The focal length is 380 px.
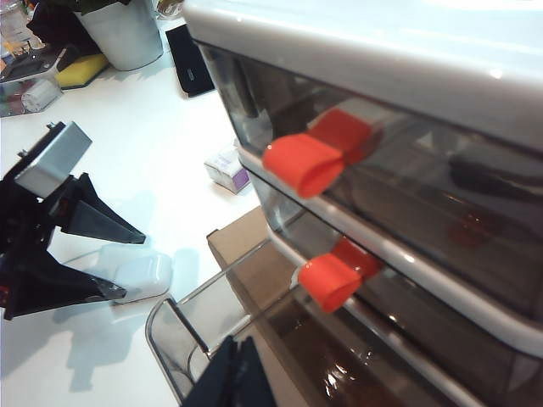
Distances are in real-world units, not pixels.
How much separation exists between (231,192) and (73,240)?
0.638 feet

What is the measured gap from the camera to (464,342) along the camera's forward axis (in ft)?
0.343

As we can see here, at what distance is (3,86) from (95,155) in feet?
1.510

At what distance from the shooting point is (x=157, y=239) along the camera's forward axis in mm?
423

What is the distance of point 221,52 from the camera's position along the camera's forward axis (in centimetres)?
11.2

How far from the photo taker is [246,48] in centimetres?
9.9

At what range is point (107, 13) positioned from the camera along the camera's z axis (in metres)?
0.757

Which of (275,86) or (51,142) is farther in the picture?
(51,142)

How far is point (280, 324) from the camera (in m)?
0.211

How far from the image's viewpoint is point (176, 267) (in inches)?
15.19

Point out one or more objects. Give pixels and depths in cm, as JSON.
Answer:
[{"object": "plant pot", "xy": [128, 35], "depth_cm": 80.3}]

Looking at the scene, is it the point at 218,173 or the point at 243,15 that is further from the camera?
the point at 218,173

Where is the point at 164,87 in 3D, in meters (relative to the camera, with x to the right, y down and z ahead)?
(-0.214, -0.218, 0.737)

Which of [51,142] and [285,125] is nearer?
[285,125]

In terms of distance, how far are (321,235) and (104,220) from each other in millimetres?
296

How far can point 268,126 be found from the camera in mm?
120

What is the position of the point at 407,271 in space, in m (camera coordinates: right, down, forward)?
(0.033, 0.018, 0.098)

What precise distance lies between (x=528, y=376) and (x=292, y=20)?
101 millimetres
